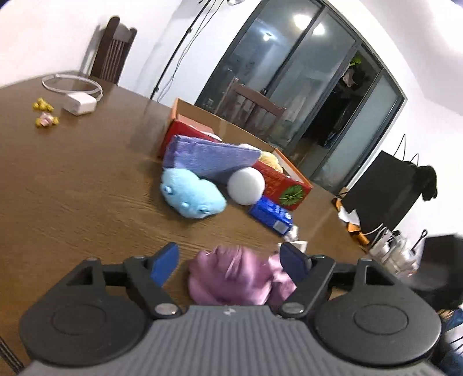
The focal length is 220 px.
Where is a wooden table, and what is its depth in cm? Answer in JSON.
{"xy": [72, 179], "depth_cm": 19.6}
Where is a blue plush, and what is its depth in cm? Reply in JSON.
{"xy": [191, 197], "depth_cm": 24.6}
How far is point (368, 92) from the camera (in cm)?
208.9
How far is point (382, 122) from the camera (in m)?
2.35
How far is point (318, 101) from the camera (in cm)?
211.0
